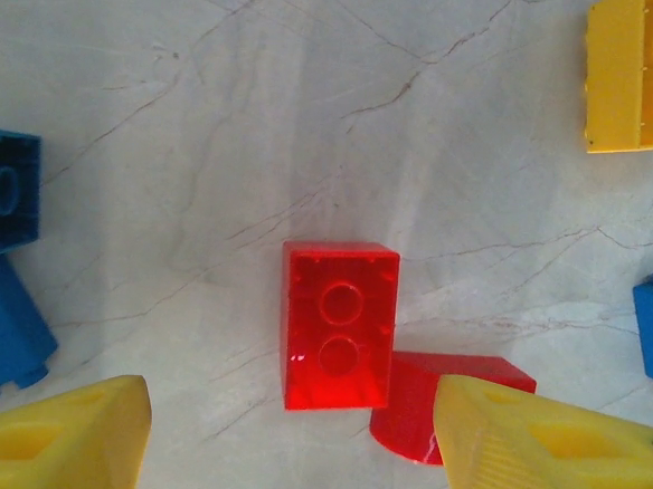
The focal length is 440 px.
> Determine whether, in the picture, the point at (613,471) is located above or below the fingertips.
The point at (613,471) appears below the fingertips in the picture.
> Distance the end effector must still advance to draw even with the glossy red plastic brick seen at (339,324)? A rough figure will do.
Something like 4 cm.
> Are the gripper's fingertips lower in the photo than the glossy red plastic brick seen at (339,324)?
Yes.
